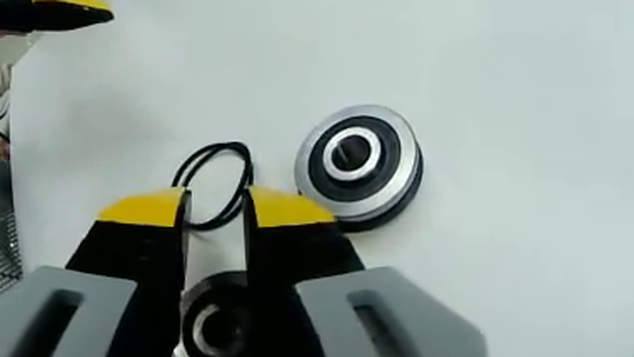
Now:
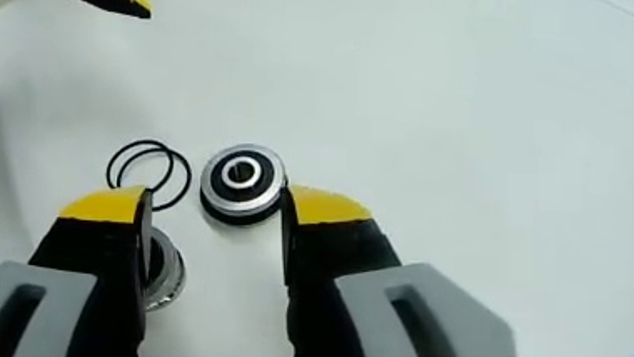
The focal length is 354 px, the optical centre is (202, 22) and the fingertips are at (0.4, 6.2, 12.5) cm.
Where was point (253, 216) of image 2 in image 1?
[386, 212]
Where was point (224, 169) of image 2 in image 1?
[325, 155]
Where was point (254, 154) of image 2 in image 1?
[361, 120]
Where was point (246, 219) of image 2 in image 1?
[375, 220]
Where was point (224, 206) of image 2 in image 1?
[341, 211]
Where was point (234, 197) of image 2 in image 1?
[350, 194]
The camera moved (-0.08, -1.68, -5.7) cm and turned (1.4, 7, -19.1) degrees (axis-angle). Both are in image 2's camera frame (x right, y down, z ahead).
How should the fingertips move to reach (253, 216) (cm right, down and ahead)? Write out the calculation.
Match in image 1: (386, 212)
Lens distortion: too large to triangulate
Depth by eye ≈ 14.6 cm
Right of the camera ≈ 2.4 cm
Down from the camera ≈ 9.0 cm
Offset = (right, down, depth) − fingertips = (2.4, 9.0, 14.6) − (0.4, 6.2, 12.5) = (2.0, 2.8, 2.1) cm
Is that point where the fingertips would close? no
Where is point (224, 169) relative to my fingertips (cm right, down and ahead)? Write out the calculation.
Match in image 1: (325, 155)
Lens distortion: too large to triangulate
Depth by eye ≈ 16.5 cm
Right of the camera ≈ 1.1 cm
Down from the camera ≈ 7.3 cm
Offset = (right, down, depth) − fingertips = (1.1, 7.3, 16.5) − (0.4, 6.2, 12.5) = (0.7, 1.1, 4.0) cm
Is that point where the fingertips would close? no
